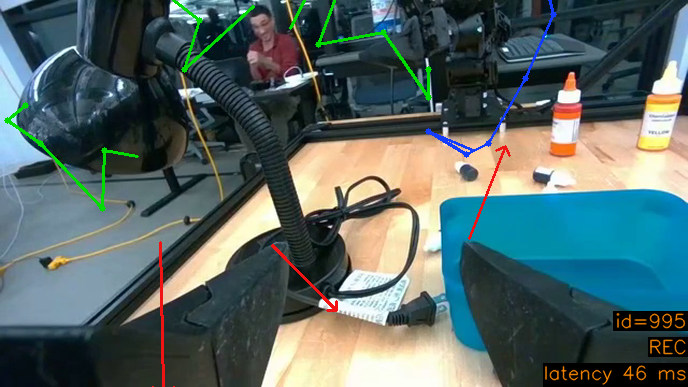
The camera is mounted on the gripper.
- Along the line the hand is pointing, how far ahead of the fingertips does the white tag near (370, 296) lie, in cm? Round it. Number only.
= 16
